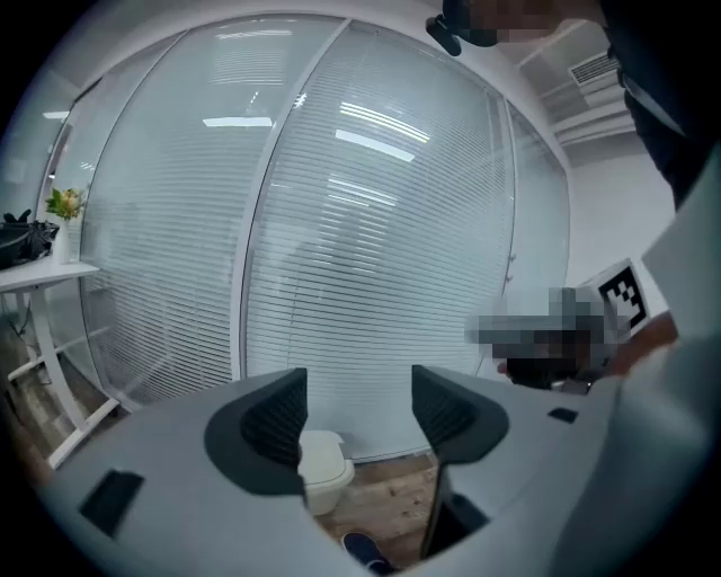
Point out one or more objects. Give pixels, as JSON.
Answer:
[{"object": "bin", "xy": [322, 475]}]

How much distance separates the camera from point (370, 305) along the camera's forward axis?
1.660 ft

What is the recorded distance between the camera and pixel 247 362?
1.450 ft

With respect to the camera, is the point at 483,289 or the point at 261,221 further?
the point at 483,289

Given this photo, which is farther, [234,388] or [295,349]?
[295,349]

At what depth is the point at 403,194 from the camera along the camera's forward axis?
0.449 metres

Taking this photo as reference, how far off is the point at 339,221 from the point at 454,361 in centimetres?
69.5

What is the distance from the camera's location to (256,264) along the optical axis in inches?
15.83

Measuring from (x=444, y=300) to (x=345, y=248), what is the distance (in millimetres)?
380

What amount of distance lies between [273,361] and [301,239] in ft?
1.227

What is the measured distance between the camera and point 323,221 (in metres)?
0.418

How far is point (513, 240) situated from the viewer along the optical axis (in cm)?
57.9

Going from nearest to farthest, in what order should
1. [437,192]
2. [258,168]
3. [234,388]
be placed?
1. [234,388]
2. [258,168]
3. [437,192]

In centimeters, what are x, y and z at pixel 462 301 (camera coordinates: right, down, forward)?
(38.0, 4.5, 57.8)

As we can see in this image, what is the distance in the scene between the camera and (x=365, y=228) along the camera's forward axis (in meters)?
0.447

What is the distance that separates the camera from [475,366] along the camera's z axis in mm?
679

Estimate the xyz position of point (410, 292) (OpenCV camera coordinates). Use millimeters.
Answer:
(157, 10, 520)

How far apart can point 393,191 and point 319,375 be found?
2.017 ft
